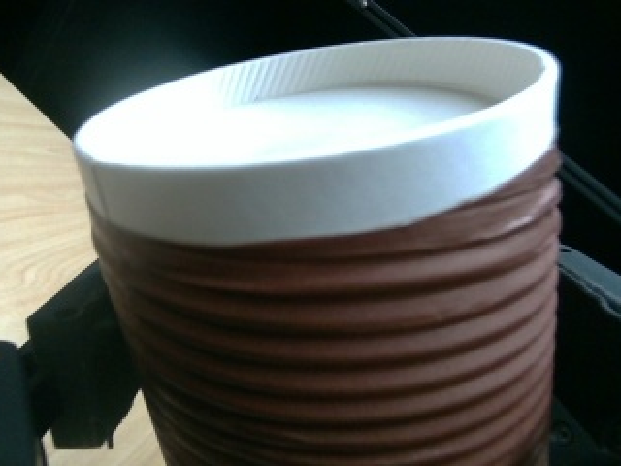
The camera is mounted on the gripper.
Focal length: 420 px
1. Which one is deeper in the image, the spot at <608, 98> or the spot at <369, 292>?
the spot at <608, 98>
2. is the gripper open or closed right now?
it's open, with its dark fingers spread apart on the left and right sides.
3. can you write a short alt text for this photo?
close-up of a brown ribbed paper cup with a white rim and white top, seen between dark gripper fingers.
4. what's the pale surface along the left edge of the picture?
it's a light surface with a wood-grain look, like a tabletop or floor.
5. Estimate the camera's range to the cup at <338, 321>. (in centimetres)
4.8 centimetres
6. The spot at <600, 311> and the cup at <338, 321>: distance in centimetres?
5.0 centimetres
